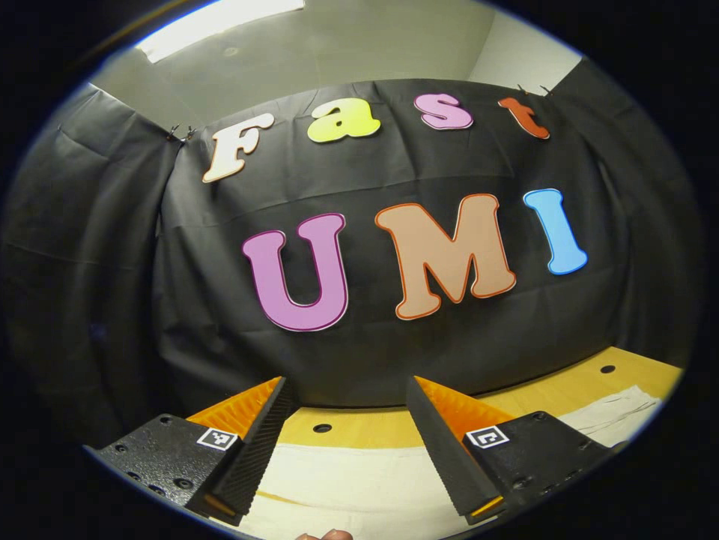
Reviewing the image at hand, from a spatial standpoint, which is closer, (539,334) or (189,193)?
(539,334)

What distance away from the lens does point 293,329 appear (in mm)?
567

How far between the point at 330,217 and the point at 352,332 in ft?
1.034

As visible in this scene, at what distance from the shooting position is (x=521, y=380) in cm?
48.8

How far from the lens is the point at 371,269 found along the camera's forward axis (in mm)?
544

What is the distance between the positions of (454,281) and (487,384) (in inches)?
13.42

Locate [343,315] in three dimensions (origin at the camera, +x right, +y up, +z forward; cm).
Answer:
(-3.7, -12.1, 55.1)

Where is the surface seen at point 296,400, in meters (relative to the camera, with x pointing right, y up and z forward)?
(-0.189, -0.455, 0.620)

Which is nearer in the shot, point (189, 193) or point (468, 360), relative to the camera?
point (468, 360)

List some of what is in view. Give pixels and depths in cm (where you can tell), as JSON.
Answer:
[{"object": "trousers", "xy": [350, 480]}, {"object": "wall", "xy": [358, 180], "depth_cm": 58.1}, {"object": "table", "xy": [358, 431], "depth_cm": 47.9}]

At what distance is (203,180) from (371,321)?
75.7cm

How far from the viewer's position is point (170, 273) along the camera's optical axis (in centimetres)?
59.7

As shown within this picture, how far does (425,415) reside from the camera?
103 mm

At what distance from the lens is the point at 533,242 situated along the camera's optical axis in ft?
1.698

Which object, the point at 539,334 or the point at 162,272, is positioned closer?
the point at 539,334

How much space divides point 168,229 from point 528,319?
3.697ft

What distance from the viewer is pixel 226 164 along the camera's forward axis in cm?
64.9

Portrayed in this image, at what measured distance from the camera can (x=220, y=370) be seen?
594 millimetres
